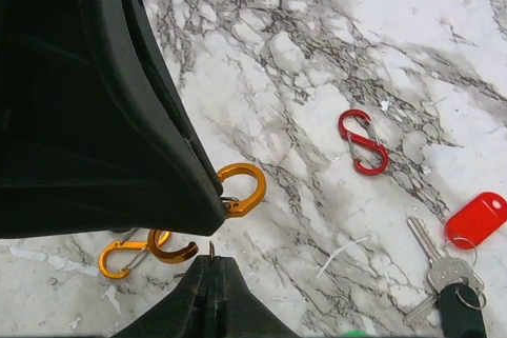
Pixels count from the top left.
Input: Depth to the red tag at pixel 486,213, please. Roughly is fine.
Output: 25 cm
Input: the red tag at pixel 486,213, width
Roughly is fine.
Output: 2 cm
